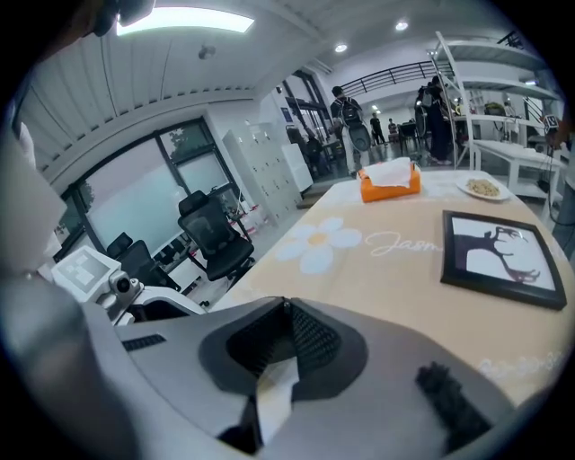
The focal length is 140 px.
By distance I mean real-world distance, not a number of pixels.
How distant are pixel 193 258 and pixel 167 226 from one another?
1.336 m

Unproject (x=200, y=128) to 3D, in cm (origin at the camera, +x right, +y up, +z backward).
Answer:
(-168.8, 194.9, -192.9)

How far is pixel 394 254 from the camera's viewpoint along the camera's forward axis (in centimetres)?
16.8

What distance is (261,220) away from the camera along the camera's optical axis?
2470 millimetres

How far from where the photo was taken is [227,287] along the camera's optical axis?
5.012ft

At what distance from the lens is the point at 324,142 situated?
345.8cm

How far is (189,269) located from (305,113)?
482.4cm

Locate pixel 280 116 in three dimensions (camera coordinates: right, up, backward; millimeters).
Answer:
(-224, 2847, -2780)

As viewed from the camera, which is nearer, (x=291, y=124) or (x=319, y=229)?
(x=319, y=229)

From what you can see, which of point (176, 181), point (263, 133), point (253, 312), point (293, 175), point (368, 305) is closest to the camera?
point (253, 312)

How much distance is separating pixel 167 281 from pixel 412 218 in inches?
78.43

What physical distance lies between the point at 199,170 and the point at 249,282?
8.806 ft

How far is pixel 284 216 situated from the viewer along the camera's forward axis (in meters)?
2.530

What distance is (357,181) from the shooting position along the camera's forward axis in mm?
487

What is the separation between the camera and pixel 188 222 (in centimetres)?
125.1

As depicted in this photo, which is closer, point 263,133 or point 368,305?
point 368,305

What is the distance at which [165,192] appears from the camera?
68.17 inches

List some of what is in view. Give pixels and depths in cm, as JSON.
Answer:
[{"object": "peach table", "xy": [385, 278], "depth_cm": 14.7}]
